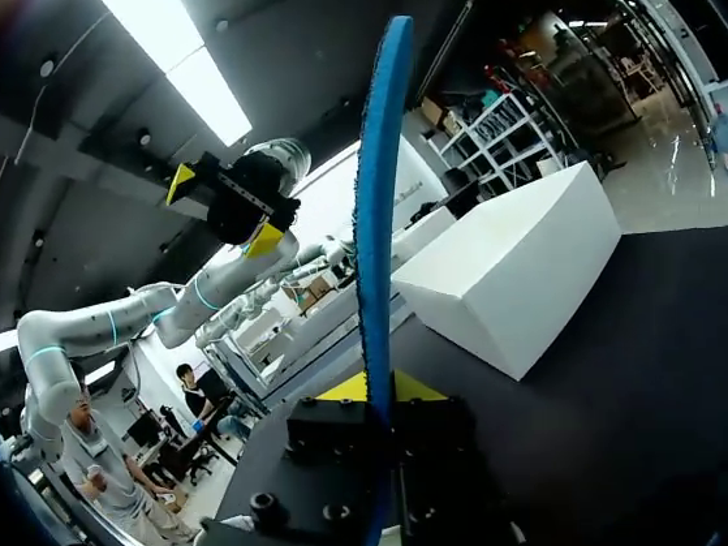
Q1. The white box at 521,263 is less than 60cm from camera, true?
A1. Yep

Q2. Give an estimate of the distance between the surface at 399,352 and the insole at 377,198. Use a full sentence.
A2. A straight line from the surface at 399,352 to the insole at 377,198 would be 58cm long.

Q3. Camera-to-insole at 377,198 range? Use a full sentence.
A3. Measured from the camera, the insole at 377,198 is 7cm away.

